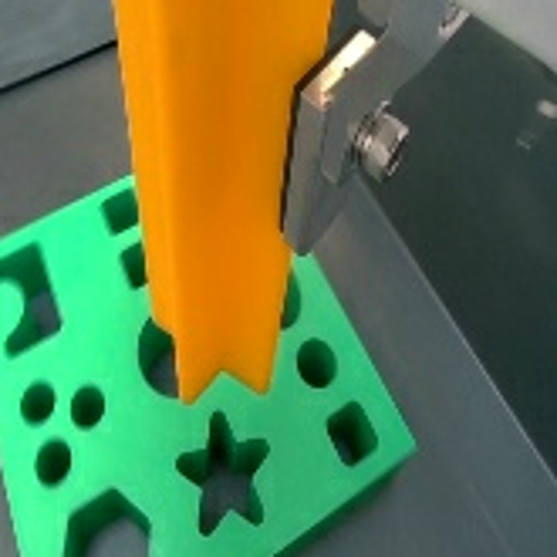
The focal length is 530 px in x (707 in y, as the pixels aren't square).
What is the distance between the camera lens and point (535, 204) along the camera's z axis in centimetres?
35.7

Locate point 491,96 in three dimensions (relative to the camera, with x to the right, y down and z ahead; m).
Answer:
(0.139, -0.091, 0.363)

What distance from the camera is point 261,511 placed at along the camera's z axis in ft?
1.040

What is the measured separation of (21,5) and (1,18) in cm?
2.2

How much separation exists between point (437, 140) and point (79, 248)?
0.271 metres

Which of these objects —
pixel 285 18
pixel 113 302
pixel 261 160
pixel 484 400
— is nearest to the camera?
pixel 285 18

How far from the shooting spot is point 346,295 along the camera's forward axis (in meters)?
0.436

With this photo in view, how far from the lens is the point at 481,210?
1.285ft

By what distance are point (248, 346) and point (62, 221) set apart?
0.751 feet

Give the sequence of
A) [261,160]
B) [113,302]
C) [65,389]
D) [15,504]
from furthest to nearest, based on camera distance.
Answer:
[113,302]
[65,389]
[15,504]
[261,160]

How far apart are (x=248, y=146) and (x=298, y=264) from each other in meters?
0.246

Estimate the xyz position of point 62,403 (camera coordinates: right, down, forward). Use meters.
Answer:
(-0.136, 0.059, 0.319)

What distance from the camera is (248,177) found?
14.6cm

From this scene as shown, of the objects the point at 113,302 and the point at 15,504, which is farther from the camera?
the point at 113,302

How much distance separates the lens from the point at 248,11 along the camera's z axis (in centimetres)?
11.2

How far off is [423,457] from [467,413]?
0.148 feet

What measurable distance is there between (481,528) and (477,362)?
9.3cm

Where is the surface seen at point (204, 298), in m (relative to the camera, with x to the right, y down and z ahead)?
(-0.025, 0.005, 0.175)

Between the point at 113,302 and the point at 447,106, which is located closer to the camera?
the point at 113,302

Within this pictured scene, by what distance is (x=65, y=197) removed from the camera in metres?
0.441

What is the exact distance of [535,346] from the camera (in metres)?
0.384

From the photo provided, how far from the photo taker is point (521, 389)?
402mm

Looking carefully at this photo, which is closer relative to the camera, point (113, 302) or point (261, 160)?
point (261, 160)
